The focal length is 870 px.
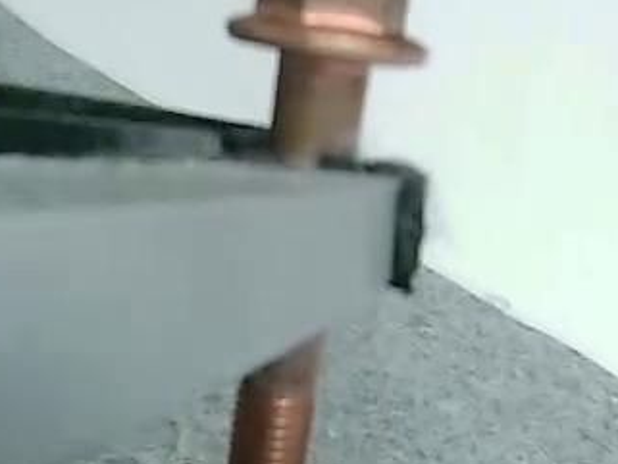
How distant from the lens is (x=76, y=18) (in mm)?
639

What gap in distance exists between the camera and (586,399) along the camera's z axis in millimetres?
435

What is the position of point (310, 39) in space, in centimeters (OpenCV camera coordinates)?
(0.0, -2.1, 9.9)

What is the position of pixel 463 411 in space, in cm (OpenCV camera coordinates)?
(7.2, 8.3, 39.7)

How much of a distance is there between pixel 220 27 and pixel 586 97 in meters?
0.238

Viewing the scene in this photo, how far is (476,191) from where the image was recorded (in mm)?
494

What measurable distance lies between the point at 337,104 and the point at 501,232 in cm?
39.6

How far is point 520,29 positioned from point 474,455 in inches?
8.84

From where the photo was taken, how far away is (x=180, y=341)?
0.269ft

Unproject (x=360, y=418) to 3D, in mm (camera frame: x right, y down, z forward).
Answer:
(23, 81, 370)

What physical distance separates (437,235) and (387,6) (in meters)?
0.416

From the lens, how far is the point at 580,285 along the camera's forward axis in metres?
0.471

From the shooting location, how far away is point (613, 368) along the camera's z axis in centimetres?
46.9

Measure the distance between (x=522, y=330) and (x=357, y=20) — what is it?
16.06 inches

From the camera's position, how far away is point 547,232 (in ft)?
1.559

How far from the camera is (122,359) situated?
7.7cm

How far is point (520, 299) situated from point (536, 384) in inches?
2.65

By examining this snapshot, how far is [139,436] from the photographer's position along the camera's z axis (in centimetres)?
32.2
